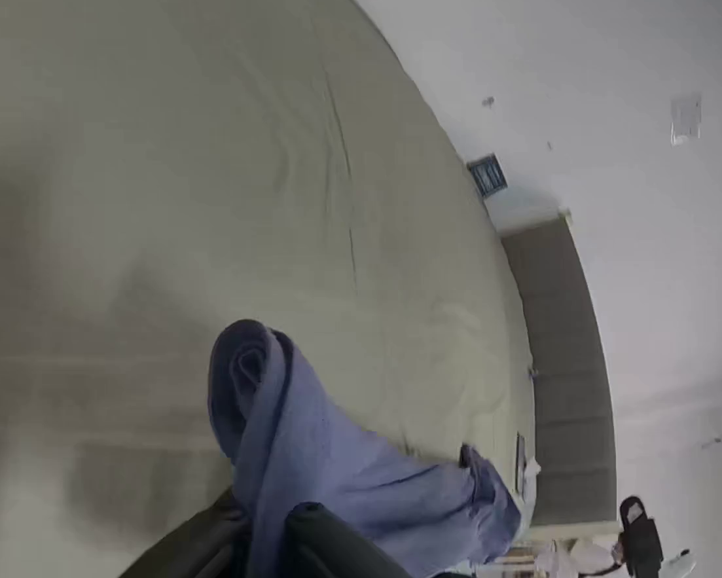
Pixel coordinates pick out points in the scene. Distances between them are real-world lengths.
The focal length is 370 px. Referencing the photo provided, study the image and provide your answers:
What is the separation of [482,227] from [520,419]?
0.575m

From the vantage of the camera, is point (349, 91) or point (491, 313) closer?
point (349, 91)

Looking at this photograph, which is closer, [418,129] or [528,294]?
[418,129]

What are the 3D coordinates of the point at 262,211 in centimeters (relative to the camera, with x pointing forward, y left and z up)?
(24.3, 6.5, 5.4)

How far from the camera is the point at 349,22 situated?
661mm

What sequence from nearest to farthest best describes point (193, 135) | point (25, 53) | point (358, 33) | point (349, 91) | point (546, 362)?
point (25, 53) → point (193, 135) → point (349, 91) → point (358, 33) → point (546, 362)

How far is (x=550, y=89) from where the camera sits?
1.036 meters

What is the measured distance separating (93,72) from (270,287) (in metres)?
0.173

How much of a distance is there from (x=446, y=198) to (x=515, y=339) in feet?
1.753

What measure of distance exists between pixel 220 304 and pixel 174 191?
0.227 ft

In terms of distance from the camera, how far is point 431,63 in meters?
1.003

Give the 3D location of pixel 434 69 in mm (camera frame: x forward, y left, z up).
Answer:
(1022, -256, 667)

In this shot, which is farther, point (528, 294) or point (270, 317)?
point (528, 294)

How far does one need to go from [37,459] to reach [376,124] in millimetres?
546

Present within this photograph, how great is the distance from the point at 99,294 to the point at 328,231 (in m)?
0.204

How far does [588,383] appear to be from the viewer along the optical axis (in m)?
1.076

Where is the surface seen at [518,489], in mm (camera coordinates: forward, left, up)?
(875, -458, -519)

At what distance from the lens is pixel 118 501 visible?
11.2 cm

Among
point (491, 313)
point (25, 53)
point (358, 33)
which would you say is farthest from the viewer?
point (491, 313)

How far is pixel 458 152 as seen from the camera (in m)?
1.296

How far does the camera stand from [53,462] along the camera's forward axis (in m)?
0.095

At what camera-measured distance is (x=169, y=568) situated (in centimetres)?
5.3

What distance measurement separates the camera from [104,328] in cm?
13.1
